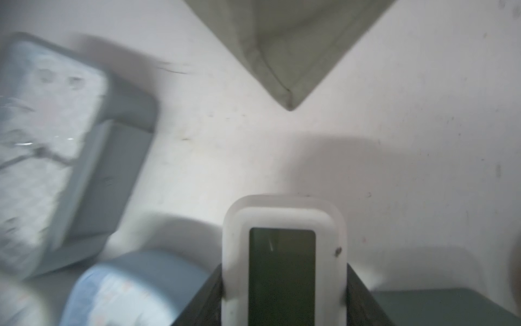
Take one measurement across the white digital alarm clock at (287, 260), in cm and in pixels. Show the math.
True size ≈ 4.9 cm
Edge pixels: (222, 260), (346, 261)
Apparent size = √((346 - 222)² + (261 - 260)²) = 124 px
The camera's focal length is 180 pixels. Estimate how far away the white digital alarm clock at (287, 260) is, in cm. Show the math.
Depth = focal length × true size / apparent size = 180 × 4.9 / 124 = 7.1 cm
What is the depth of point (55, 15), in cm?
18.6
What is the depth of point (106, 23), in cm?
18.0
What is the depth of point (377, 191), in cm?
13.9
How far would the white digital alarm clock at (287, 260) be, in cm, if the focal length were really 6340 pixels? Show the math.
Depth = focal length × true size / apparent size = 6340 × 4.9 / 124 = 250.5 cm
